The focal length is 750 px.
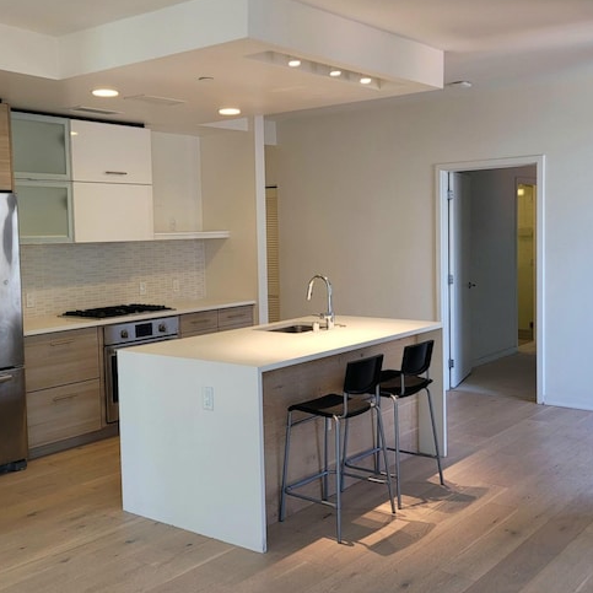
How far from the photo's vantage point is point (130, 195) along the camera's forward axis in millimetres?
5752

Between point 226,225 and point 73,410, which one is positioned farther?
point 226,225

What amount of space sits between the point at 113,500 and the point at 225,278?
295 cm

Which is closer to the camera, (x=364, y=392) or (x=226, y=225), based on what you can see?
(x=364, y=392)

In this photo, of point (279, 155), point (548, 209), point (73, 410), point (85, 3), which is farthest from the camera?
point (279, 155)

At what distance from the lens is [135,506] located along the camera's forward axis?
158 inches

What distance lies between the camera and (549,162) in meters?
6.13

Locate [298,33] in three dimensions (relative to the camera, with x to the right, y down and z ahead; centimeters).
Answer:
(1, -130, 370)

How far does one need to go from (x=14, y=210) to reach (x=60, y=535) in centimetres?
202

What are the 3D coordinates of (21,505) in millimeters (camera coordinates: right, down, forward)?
(-1545, 1173, 4166)

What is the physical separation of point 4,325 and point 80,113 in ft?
5.51

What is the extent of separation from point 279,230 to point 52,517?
4476mm

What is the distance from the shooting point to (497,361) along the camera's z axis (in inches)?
331

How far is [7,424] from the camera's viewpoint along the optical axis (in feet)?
15.3

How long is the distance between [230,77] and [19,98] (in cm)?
145

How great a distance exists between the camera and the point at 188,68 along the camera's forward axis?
397 centimetres

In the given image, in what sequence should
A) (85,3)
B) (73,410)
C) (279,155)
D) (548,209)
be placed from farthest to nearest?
(279,155)
(548,209)
(73,410)
(85,3)

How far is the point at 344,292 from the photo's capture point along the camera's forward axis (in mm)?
7466

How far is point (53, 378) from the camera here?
5.00 m

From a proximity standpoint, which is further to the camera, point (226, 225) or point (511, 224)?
point (511, 224)

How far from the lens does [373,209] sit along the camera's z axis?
7165 millimetres

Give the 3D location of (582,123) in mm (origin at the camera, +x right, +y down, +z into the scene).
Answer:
(2229, -1352, 5952)

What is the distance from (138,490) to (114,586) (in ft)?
2.79
